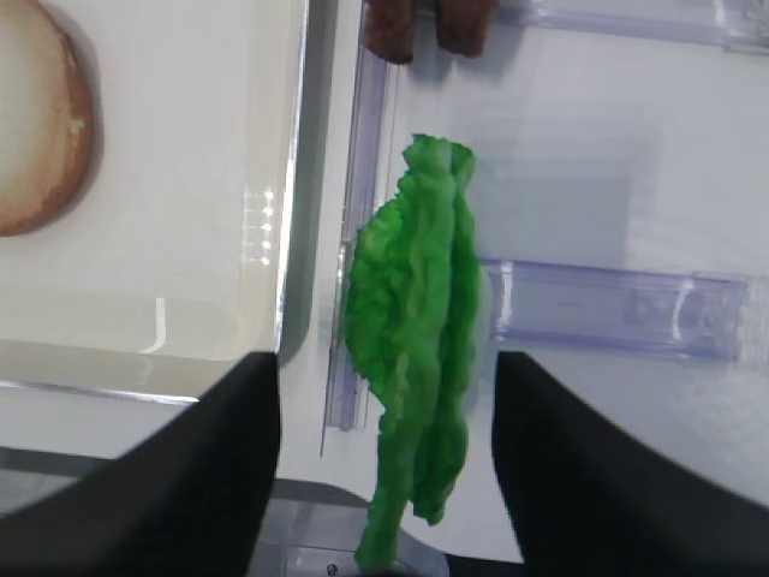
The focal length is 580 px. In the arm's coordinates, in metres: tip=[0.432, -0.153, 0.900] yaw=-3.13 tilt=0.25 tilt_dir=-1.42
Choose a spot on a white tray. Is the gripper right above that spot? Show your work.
White tray: pixel (161, 269)
Spot straight below the gripper: (385, 389)
Gap right in the image ~ -0.096 m
Gap up in the image ~ 0.008 m
Image right, in the arm's axes = (cos(yaw), sin(yaw)) = (cos(-3.13), sin(-3.13)) = (-1.000, -0.012)
Image up, in the arm's axes = (-sin(yaw), cos(yaw)) = (0.012, -1.000)
Move = gap right * image right + gap up * image up = -0.096 * (-1.000, -0.012) + 0.008 * (0.012, -1.000) = (0.096, -0.007) m
Target = tip + move = (0.432, -0.153) + (0.096, -0.007) = (0.528, -0.160) m
Distance to move = sqrt(0.096**2 + (-0.007)**2) = 0.096 m
Lined up (within 0.02 m)? 0.096 >= 0.02, so no
